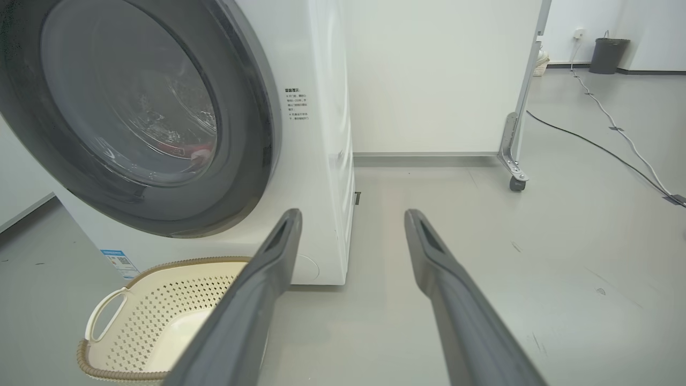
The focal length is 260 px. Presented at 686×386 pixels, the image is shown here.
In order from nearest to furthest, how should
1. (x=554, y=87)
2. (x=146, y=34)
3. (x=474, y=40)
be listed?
(x=146, y=34) < (x=474, y=40) < (x=554, y=87)

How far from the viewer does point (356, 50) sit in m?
0.82

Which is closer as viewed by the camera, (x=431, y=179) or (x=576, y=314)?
(x=576, y=314)

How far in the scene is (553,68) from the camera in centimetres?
230.0

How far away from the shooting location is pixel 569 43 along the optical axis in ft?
7.37

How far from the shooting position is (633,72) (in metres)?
1.98

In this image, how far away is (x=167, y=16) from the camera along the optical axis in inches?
11.93

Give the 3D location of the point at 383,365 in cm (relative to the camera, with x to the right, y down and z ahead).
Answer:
(7.5, 31.0, 46.5)

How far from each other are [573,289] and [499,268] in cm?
14.9

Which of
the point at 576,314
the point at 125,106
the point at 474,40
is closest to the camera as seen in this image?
the point at 125,106

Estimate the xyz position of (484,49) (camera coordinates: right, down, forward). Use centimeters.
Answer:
(42.7, -42.5, 77.7)

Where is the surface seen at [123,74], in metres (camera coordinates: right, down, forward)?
(-0.348, -0.187, 0.409)

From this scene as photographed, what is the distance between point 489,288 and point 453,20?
28.41 inches

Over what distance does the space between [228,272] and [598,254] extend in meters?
0.88

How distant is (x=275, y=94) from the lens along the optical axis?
1.144 ft

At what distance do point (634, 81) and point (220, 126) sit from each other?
112.30 inches

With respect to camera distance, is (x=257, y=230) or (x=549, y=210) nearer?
(x=257, y=230)

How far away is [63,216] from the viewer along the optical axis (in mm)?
948

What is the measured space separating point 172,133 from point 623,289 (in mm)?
986

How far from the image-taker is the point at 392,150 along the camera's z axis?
1.01 metres

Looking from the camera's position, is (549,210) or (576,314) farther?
(549,210)

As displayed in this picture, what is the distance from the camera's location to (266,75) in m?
0.33

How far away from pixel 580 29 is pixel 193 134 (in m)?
3.15
